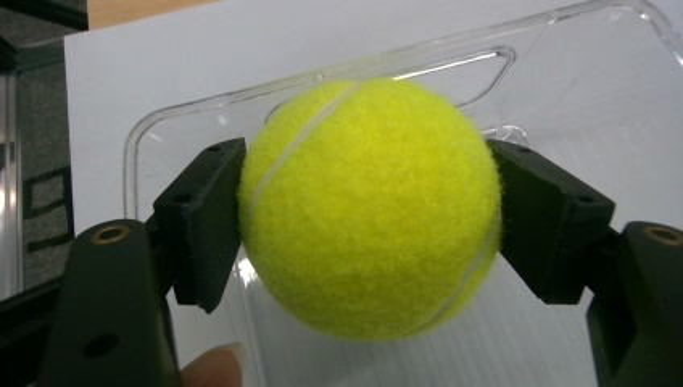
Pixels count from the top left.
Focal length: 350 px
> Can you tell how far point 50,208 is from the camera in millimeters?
I'd say 888 mm.
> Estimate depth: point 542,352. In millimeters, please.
Around 137 mm.
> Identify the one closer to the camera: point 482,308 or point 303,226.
I'd say point 303,226.
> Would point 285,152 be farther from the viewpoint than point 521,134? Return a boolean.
false
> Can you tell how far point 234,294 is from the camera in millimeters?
Estimated at 144 mm.
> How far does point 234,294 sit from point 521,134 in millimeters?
Roughly 150 mm in a straight line.
